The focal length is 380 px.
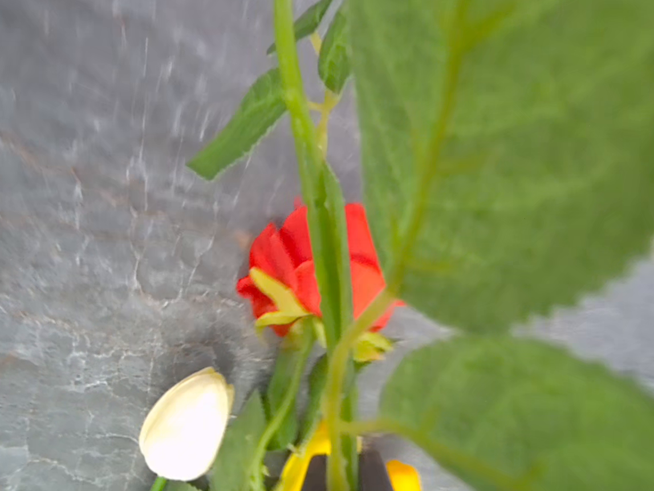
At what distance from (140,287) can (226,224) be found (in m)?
0.052

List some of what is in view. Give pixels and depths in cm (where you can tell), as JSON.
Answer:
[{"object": "cream tulip", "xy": [186, 422], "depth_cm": 16.4}, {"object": "red rose", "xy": [304, 267]}, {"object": "thin green stem", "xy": [286, 37]}]

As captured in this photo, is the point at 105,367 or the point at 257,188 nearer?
the point at 105,367

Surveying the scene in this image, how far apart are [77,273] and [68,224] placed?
0.072ft

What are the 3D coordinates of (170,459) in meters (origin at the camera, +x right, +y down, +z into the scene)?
(-0.067, 0.085, 0.163)

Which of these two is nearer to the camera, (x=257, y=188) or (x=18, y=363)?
(x=18, y=363)

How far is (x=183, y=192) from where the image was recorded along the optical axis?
0.204m

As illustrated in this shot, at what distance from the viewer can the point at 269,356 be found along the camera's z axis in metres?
0.211

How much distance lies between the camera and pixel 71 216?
184mm

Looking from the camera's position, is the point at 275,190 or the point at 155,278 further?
the point at 275,190

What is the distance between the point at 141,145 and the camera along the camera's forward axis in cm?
19.9

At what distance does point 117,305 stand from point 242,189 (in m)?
0.083

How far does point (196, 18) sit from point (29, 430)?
0.682ft

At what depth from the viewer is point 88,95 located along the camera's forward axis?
0.193 meters

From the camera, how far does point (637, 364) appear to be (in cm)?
33.0

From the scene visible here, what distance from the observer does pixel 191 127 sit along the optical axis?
8.27 inches

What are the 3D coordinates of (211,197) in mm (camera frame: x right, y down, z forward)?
(-62, -24, 209)

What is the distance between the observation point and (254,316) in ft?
0.683
